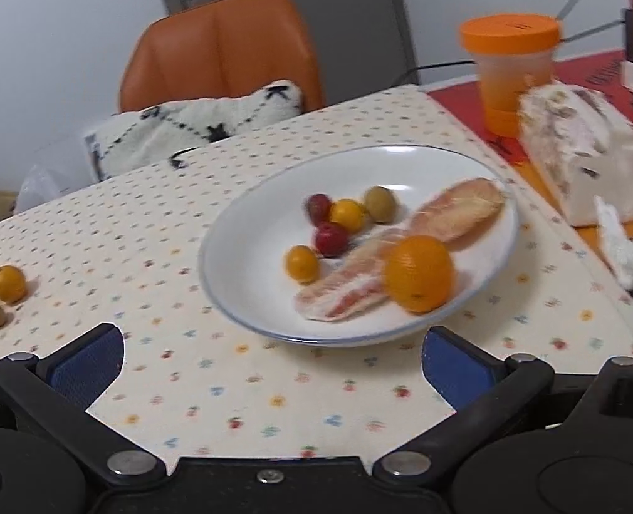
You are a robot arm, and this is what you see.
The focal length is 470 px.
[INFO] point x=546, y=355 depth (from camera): 0.212m.
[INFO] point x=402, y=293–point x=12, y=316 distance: 0.329m.
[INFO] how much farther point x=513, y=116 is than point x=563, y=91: 0.092m.
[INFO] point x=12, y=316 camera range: 0.347m.
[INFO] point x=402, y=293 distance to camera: 0.236m.
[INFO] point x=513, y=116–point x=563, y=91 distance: 0.092m.
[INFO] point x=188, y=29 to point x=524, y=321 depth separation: 0.655m.
